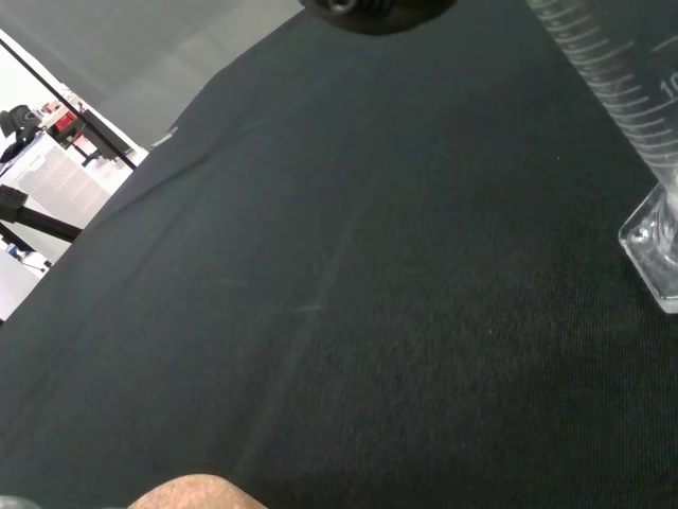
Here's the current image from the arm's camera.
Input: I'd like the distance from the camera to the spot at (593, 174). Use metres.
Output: around 0.202 metres
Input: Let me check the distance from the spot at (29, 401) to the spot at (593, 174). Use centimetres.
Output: around 37.0 centimetres
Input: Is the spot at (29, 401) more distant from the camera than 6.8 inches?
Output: yes
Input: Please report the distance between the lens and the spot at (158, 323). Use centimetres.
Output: around 36.2 centimetres
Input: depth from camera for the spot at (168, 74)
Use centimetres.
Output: around 142.6 centimetres
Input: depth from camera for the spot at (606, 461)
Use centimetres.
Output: around 13.3 centimetres
